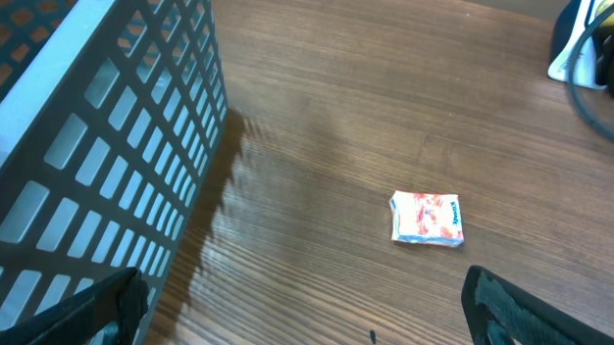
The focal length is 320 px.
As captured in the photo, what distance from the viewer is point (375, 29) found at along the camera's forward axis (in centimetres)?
50.4

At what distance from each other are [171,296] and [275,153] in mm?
203

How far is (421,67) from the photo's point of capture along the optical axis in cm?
47.2

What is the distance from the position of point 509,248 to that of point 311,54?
36.9 centimetres

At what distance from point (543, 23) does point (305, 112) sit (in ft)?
1.378

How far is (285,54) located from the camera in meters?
0.483

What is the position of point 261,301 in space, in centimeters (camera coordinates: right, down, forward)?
(-4.9, 13.7, 33.8)

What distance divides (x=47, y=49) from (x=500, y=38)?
0.573 m

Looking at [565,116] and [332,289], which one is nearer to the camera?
[332,289]

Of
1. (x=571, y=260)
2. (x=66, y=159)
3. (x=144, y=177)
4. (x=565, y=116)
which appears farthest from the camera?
(x=565, y=116)

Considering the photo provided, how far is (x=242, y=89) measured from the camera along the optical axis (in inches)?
17.88

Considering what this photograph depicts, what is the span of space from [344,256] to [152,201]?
8.25 inches

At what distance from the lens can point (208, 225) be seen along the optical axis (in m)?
0.371

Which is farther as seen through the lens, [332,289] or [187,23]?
[332,289]

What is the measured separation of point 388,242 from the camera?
0.364 m

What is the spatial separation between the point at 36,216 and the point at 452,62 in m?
0.511

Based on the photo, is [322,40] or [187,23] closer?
[187,23]

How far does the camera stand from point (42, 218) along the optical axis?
14.5 centimetres

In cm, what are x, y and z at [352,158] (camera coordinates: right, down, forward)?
(5.8, -1.8, 40.9)

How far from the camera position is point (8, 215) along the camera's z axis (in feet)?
0.421

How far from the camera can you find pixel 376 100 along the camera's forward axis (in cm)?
44.6

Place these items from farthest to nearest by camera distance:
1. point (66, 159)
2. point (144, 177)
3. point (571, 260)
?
point (571, 260) > point (144, 177) > point (66, 159)

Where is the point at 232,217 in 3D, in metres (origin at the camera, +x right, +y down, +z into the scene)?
(-0.088, 0.053, 0.376)
